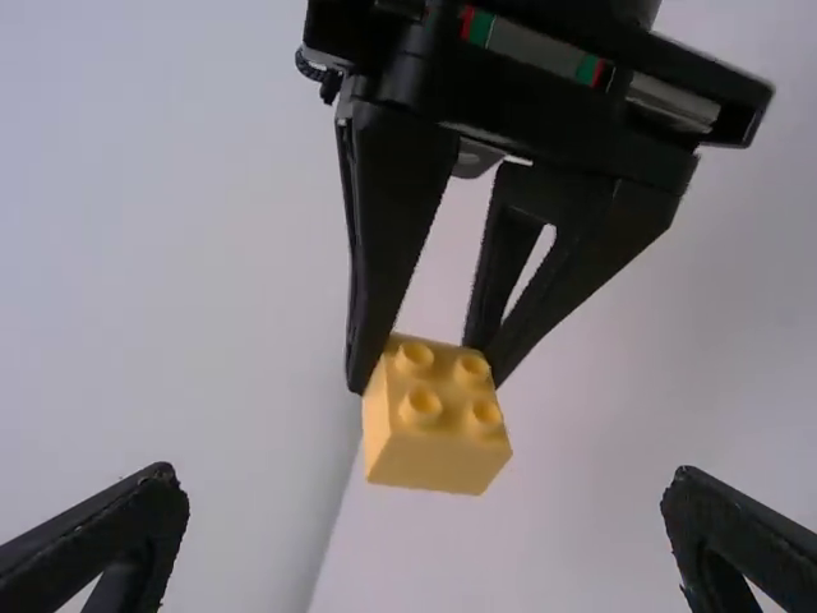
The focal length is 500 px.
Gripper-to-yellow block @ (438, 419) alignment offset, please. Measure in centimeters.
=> right: 0.4 / up: 0.0
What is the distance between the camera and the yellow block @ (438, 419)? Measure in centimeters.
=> 11.4
